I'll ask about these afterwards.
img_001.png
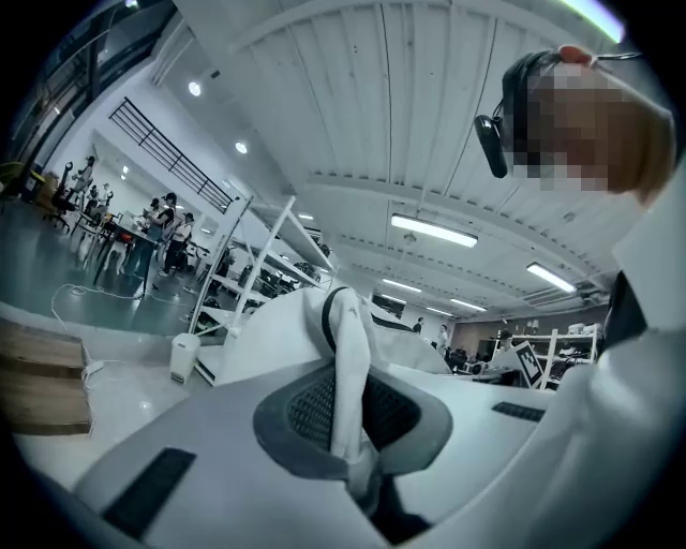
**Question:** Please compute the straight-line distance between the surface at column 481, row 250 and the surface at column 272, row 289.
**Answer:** 10.9ft

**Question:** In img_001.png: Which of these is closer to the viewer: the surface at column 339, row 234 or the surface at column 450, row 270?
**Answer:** the surface at column 450, row 270

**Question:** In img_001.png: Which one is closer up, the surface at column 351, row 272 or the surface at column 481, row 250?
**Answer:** the surface at column 481, row 250

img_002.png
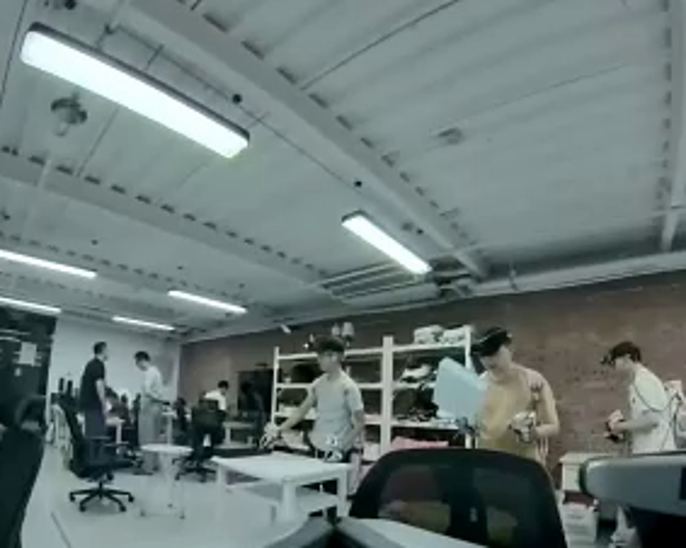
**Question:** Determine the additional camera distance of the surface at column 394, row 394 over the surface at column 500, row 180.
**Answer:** 3.9ft

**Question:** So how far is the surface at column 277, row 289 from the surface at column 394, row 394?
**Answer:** 7.3ft

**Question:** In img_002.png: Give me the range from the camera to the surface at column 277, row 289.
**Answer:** 16.9ft

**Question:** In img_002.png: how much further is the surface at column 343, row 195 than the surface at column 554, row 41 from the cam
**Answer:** 4.9ft

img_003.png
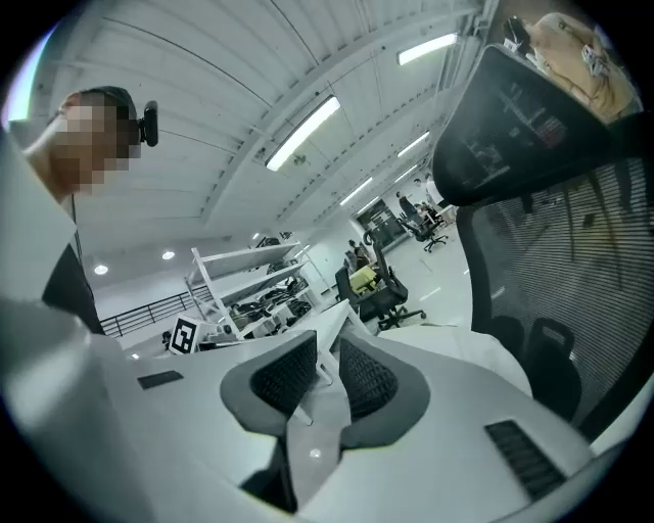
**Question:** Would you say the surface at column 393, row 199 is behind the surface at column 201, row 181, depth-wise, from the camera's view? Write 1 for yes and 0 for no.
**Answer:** 1

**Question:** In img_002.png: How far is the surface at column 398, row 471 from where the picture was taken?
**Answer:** 1.8ft

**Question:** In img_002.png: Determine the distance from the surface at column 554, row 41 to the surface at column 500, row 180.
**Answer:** 4.1ft

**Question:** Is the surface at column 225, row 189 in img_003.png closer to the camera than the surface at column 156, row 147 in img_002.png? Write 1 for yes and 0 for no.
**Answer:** 1

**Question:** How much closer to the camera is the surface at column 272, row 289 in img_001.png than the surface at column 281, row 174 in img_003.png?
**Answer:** 2.9ft

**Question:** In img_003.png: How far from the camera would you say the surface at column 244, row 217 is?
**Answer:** 9.5ft

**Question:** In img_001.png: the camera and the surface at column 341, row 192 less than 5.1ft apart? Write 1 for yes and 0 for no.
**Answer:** 0

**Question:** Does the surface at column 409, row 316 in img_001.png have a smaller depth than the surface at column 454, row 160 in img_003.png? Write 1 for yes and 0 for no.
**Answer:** 0

